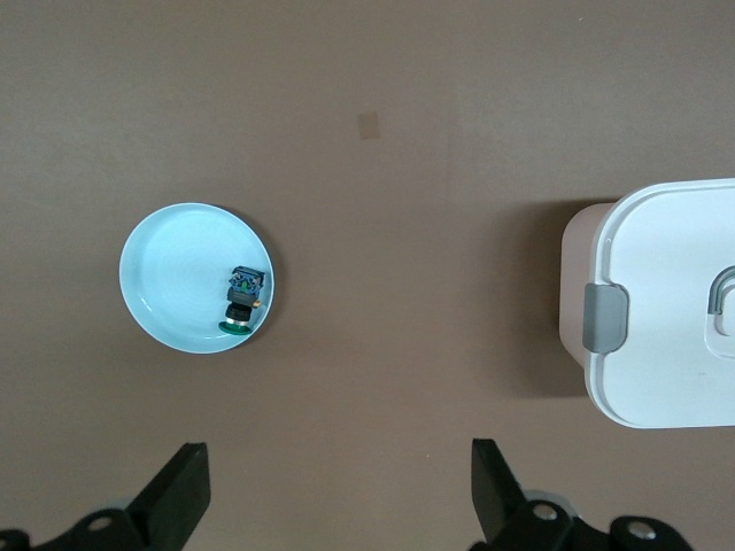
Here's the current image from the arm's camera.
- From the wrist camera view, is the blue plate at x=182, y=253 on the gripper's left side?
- Yes
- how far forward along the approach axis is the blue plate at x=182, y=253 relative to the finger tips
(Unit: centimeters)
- About 38.6 centimetres
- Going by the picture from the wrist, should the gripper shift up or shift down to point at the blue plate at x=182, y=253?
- Up
